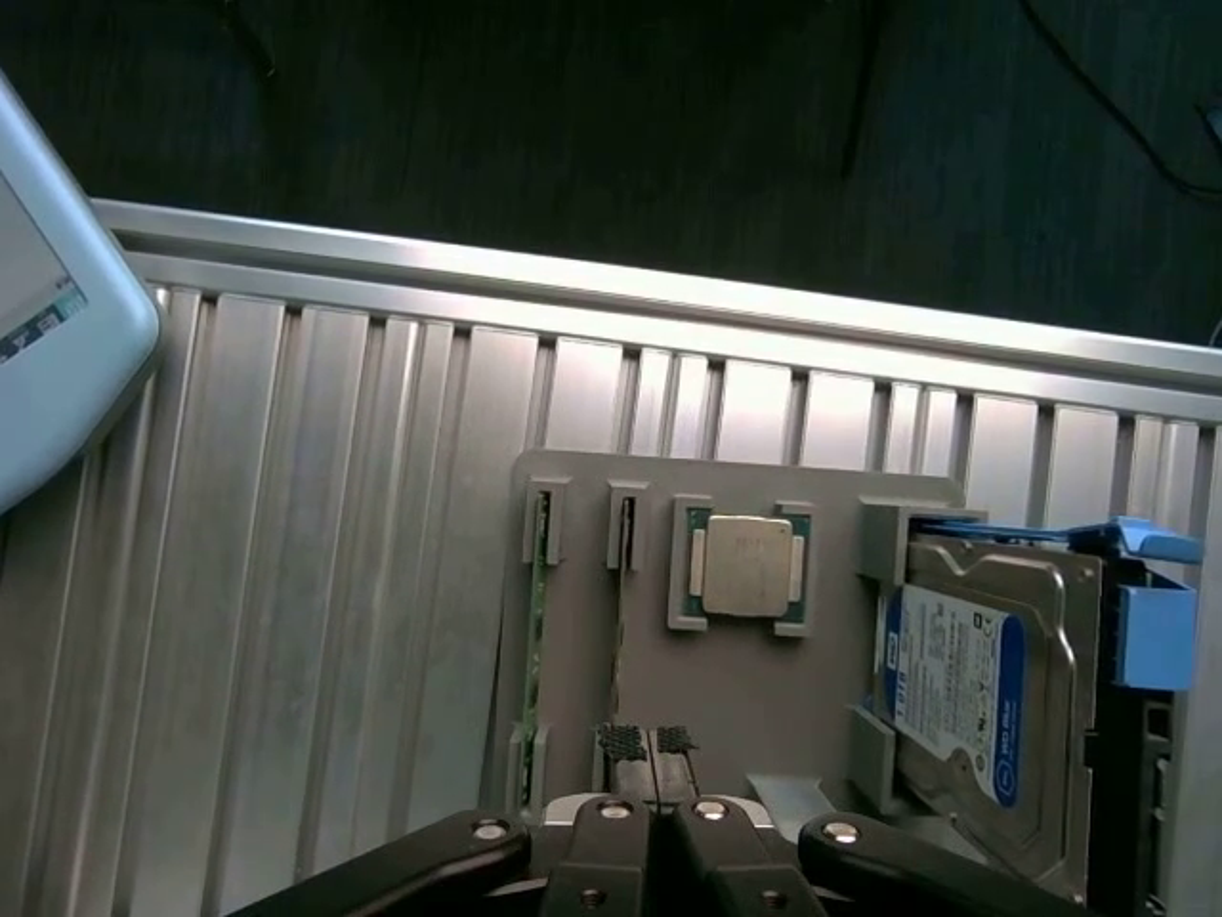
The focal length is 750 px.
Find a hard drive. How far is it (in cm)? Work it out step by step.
Position in the image: (990, 625)
Edge pixels: (978, 846), (993, 544)
Span in pixels = sqrt((993 - 978)^2 + (846 - 544)^2) = 302 px
Actual span ≈ 9.8 cm
Distance = focal length * actual span / span in pixels = 750 * 9.8 / 302 = 24.3 cm
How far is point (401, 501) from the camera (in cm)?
34.7
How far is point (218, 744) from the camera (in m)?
0.339
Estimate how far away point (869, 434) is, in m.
0.355
